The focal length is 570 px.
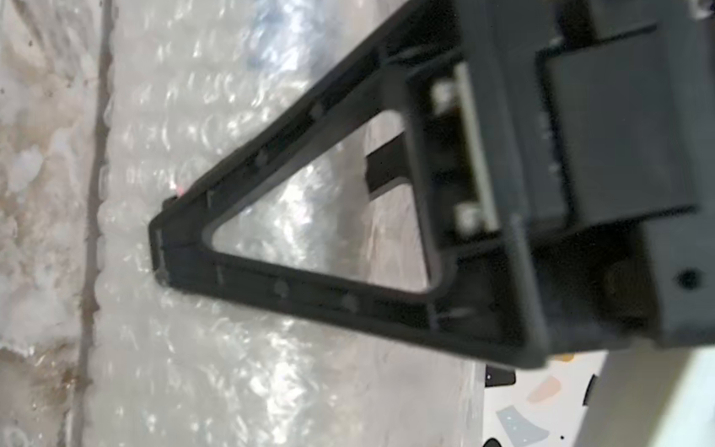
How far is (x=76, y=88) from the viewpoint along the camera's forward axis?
0.146 m

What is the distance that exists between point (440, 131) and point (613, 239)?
34mm

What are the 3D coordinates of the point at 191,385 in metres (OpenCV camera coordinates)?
(-0.040, 0.037, 0.131)

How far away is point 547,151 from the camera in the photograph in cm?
10.7

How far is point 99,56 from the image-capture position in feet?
0.505

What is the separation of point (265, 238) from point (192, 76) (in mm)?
45

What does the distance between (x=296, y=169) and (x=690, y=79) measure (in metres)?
0.067

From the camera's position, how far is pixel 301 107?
122mm

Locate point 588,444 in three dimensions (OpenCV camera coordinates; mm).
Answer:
(48, 46, 140)

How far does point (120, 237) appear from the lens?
140 millimetres

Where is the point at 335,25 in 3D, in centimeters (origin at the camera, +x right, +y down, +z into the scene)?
(-0.8, -4.6, 15.1)

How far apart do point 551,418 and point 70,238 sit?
0.572 metres

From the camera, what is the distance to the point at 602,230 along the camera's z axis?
11.7 cm

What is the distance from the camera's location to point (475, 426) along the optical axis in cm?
56.7

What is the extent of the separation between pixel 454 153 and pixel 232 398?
70 millimetres

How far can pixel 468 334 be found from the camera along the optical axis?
11.1 centimetres

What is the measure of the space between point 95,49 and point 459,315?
119 millimetres

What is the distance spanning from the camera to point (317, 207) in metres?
0.139

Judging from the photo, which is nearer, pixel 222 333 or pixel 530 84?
pixel 530 84
